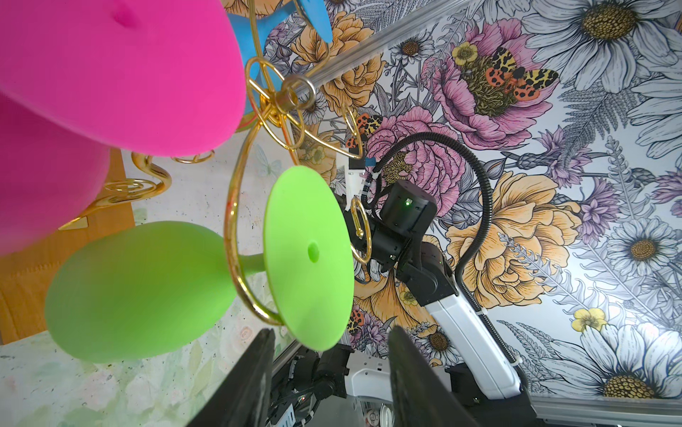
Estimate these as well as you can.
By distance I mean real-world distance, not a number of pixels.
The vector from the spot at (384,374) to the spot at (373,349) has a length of 39.6 centimeters.
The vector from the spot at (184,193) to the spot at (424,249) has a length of 42.0 centimeters.
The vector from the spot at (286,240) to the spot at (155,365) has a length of 38.5 centimeters.
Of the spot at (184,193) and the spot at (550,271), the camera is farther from the spot at (550,271).
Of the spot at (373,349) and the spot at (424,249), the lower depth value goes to the spot at (424,249).
